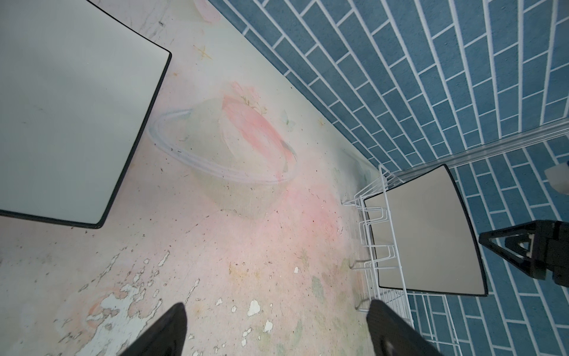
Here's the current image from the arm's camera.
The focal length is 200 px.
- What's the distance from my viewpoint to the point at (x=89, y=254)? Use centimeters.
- About 17.8 centimeters.
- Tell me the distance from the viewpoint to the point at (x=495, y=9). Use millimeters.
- About 364 millimeters.
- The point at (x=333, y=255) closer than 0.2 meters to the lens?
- No.
